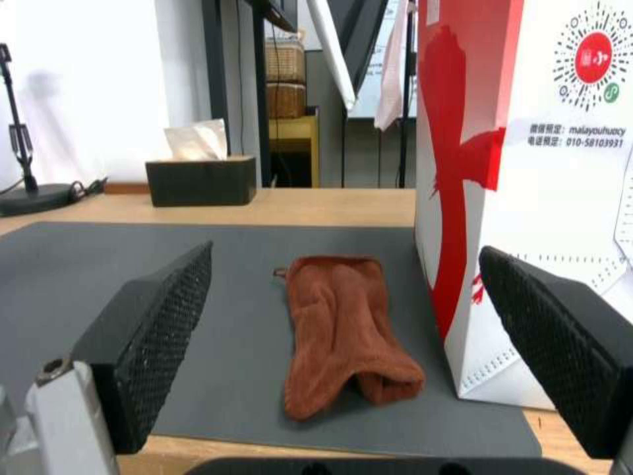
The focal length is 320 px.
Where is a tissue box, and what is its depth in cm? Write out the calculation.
Position in the image: (210, 182)
Opposite edges: (148, 182), (255, 179)
Apparent size = √((255 − 148)² + (182 − 179)²) = 107 px
True size ≈ 24.4 cm
Depth = focal length × true size / apparent size = 320 × 24.4 / 107 = 73.0 cm
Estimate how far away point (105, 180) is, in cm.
88.6
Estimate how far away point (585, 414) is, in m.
0.081
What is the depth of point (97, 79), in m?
0.863
